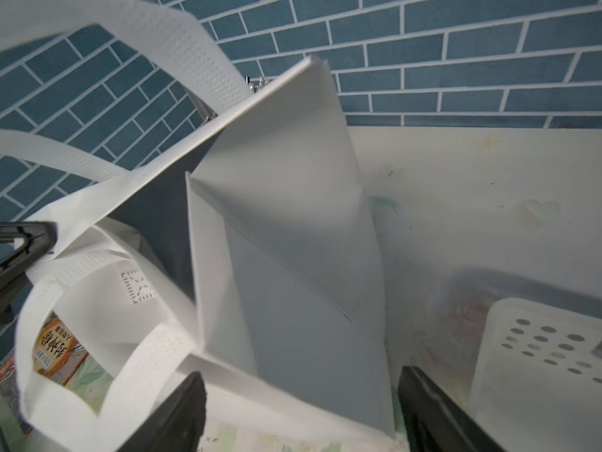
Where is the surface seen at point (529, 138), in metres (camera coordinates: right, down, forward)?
(0.347, -0.124, 0.392)

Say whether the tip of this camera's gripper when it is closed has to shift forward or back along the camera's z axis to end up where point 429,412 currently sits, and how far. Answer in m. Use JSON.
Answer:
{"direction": "back", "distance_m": 0.021}

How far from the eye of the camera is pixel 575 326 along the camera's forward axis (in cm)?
18.0

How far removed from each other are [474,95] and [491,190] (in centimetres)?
16.6

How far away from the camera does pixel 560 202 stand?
321 millimetres

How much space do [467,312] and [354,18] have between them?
1.477 feet

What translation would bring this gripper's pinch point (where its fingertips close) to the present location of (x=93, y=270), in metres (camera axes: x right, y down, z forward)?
(-0.139, -0.025, 0.074)

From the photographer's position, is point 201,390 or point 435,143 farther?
point 435,143

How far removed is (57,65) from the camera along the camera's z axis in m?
0.501

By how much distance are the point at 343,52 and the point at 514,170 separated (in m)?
0.339

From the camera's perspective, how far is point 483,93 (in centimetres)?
41.6

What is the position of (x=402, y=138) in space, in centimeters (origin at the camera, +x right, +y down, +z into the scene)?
(18.8, -15.0, 48.0)

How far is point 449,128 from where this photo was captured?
1.495ft

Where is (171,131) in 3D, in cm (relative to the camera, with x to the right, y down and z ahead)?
(-36.6, -24.6, 71.7)

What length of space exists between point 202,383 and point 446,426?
3.06 inches

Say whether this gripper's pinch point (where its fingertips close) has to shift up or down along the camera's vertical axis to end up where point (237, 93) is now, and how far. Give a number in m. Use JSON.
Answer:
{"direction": "up", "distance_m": 0.111}

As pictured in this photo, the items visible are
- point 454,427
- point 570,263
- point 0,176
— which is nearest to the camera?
point 454,427

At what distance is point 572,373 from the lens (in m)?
0.208

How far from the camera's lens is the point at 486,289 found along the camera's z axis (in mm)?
287

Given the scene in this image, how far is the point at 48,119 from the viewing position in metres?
0.502

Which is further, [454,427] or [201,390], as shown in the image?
[201,390]

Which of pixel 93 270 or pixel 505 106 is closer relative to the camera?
pixel 93 270

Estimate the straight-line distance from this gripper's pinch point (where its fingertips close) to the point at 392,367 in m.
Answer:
0.218

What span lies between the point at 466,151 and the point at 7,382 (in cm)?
83.8

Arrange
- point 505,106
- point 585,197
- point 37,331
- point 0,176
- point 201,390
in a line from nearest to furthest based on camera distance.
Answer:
1. point 201,390
2. point 37,331
3. point 585,197
4. point 505,106
5. point 0,176

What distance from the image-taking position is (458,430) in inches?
2.48

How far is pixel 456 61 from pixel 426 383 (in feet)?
1.569
